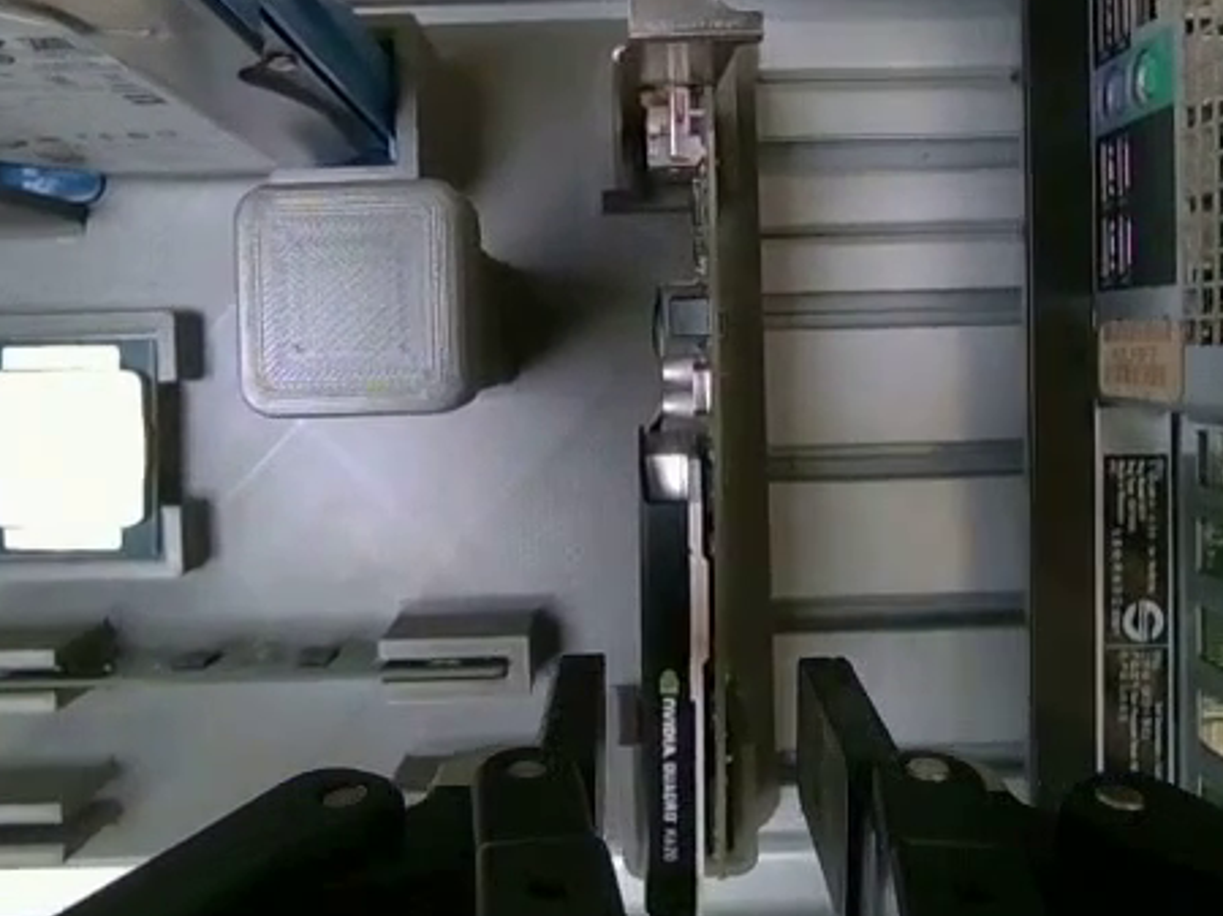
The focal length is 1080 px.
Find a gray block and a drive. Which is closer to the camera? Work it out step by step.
Gray block: pixel (360, 297), depth ≈ 13.1 cm
Drive: pixel (33, 33), depth ≈ 16.0 cm
Comparison: 13.1 < 16.0
Answer: gray block
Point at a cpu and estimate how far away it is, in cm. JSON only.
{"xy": [72, 460], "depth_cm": 25.4}
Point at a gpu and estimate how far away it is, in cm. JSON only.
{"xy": [697, 515], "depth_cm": 19.5}
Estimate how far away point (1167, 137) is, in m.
0.221
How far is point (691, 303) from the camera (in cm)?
19.8
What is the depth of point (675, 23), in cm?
15.0
